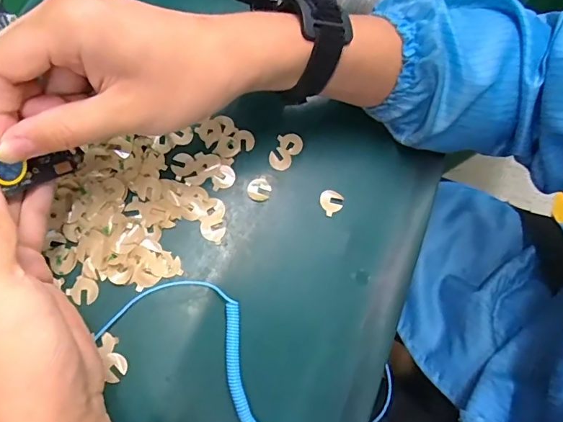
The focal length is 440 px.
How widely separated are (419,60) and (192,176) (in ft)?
0.572

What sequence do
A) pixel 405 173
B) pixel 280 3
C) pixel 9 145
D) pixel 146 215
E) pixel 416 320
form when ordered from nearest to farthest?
pixel 9 145 → pixel 280 3 → pixel 146 215 → pixel 405 173 → pixel 416 320

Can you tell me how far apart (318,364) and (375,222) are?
0.111 meters

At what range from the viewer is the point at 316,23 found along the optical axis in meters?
0.250

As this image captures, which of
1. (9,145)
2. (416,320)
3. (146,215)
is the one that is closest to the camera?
(9,145)

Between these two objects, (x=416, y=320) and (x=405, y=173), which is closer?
(x=405, y=173)

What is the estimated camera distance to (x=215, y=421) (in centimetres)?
28.8

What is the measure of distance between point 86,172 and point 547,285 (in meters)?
0.435

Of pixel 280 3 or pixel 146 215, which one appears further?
pixel 146 215

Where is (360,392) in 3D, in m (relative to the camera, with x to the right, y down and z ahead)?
(0.053, 0.121, 0.306)

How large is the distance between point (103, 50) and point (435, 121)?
0.728 feet

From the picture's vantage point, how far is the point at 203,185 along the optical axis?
329 millimetres

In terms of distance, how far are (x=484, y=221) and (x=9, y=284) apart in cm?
47.8

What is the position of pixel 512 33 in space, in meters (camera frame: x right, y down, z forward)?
(0.158, -0.122, 0.308)

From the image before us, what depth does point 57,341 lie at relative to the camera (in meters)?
0.190

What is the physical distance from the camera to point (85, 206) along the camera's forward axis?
0.301 metres

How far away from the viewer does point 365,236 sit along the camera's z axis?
1.105 feet

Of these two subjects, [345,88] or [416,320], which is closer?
[345,88]

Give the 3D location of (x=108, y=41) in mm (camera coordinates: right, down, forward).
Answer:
(-80, -78, 197)

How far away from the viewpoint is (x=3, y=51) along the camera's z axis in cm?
19.4

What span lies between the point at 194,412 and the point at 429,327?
28.7cm

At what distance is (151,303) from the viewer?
299 mm

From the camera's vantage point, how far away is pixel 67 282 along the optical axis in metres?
0.294
